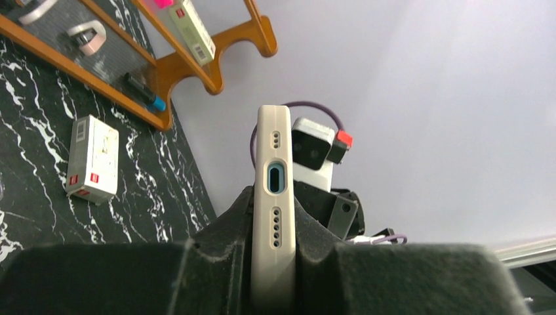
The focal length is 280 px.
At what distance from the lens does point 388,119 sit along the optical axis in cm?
71.7

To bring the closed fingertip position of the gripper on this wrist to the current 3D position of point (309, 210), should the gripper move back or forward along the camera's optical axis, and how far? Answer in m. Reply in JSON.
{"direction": "forward", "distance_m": 0.118}

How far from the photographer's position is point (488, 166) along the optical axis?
70.8 cm

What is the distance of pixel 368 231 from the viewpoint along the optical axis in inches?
30.66

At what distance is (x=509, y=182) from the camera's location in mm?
709

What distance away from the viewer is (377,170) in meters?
0.746

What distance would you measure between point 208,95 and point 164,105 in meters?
0.167

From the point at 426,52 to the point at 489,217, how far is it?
457mm

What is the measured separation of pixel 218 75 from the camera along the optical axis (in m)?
0.607

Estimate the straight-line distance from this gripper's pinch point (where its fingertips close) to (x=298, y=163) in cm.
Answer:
14.2

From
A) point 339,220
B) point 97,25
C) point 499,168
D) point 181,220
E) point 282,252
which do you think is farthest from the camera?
point 499,168

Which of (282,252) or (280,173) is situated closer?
(282,252)

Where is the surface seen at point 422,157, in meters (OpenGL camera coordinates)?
(0.385, 0.006, -0.724)

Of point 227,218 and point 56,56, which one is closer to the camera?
point 227,218

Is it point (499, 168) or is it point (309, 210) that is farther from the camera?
point (499, 168)

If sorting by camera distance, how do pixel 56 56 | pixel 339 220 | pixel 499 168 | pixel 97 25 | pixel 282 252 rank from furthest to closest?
pixel 499 168 → pixel 97 25 → pixel 56 56 → pixel 339 220 → pixel 282 252

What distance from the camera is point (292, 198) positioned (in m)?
0.094

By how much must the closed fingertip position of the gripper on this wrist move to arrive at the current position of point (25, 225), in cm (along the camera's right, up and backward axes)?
(-27.0, -5.4, -15.8)

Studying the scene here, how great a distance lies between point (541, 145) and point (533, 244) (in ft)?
0.861

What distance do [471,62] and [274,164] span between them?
30.21 inches

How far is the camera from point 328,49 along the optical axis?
2.313ft

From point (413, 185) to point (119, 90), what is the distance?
715mm

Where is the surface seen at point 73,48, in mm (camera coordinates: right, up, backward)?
(-309, 173, -434)

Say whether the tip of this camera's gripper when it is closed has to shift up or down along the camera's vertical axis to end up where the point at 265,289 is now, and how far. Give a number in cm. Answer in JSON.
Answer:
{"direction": "down", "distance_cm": 1.8}

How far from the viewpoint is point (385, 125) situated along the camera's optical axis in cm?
72.1

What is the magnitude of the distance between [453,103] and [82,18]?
802mm

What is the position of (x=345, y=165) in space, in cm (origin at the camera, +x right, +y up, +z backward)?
(19.2, -1.3, -75.4)
